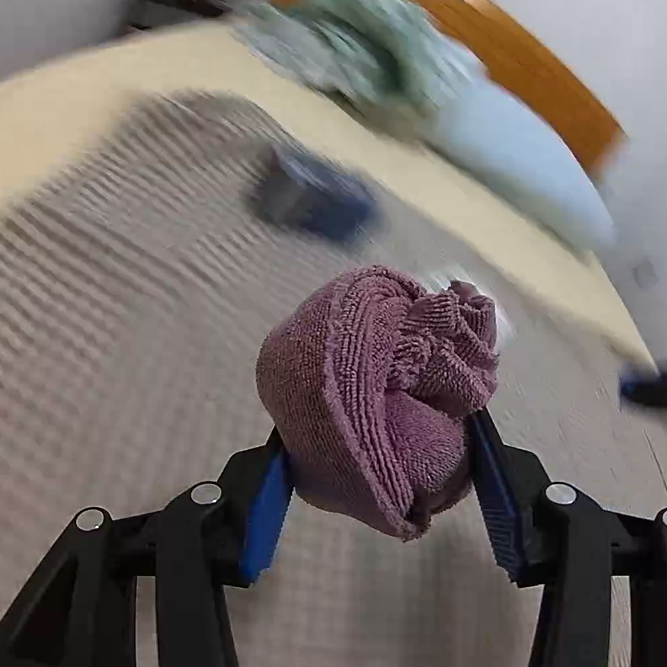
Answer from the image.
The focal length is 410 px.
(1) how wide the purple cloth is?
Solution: 57 mm
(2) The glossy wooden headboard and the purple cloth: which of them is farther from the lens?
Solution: The glossy wooden headboard
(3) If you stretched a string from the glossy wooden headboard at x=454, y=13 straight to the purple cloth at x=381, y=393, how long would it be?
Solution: 1820 mm
